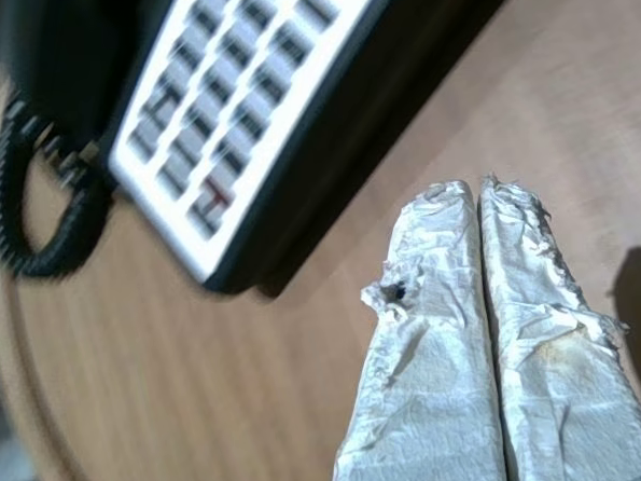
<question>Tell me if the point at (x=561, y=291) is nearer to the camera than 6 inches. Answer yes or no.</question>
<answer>Yes</answer>
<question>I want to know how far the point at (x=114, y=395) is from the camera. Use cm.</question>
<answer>34.4 centimeters</answer>
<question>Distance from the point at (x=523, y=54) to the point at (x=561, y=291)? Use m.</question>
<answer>0.158 meters</answer>
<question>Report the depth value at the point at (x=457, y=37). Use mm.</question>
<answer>242 millimeters</answer>
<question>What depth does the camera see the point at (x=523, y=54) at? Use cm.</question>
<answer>22.8 centimeters</answer>
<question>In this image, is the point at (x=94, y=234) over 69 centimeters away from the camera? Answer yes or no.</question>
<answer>No</answer>
